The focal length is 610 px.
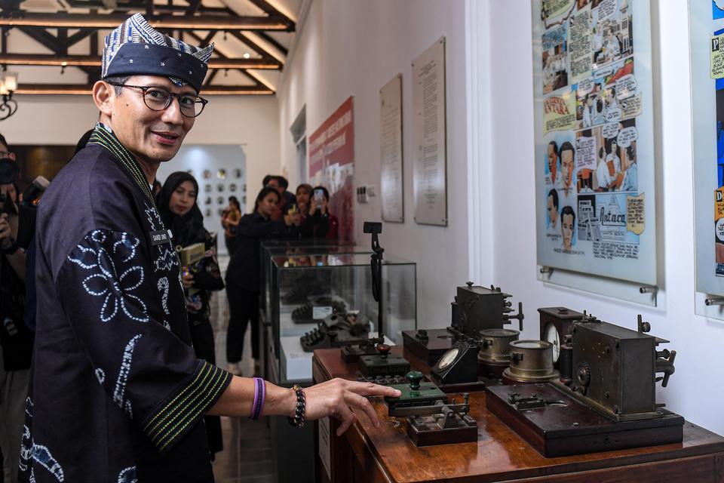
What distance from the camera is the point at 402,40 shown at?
12.3ft

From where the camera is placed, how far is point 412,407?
54.9 inches

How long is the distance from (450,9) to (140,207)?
2.03m

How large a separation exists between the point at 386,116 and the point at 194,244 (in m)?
1.54

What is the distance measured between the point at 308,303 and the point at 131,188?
169cm

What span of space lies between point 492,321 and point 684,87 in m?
0.84

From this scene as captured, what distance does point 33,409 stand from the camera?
4.20ft

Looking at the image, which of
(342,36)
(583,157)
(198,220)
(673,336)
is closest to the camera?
(673,336)

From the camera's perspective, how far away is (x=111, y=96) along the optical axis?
4.35 ft

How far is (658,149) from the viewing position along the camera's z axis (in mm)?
1561

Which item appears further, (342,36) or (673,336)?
(342,36)

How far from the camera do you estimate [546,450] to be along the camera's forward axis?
119 cm

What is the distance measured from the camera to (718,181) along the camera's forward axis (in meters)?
1.36

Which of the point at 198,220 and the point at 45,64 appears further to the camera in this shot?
the point at 45,64

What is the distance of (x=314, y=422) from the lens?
95.2 inches

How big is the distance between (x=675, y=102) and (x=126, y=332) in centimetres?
135

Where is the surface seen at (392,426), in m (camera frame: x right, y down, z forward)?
(0.07, 0.42, 1.39)

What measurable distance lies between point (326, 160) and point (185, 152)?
11.0 meters

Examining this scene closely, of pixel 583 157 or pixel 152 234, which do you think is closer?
pixel 152 234

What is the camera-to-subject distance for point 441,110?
115 inches

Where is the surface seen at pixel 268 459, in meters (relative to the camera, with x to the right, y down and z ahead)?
(-0.55, 1.28, 3.61)

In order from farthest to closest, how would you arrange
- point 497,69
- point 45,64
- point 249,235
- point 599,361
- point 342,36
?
point 45,64 → point 342,36 → point 249,235 → point 497,69 → point 599,361

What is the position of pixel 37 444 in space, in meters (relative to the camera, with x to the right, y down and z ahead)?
(-0.66, 0.41, 1.24)
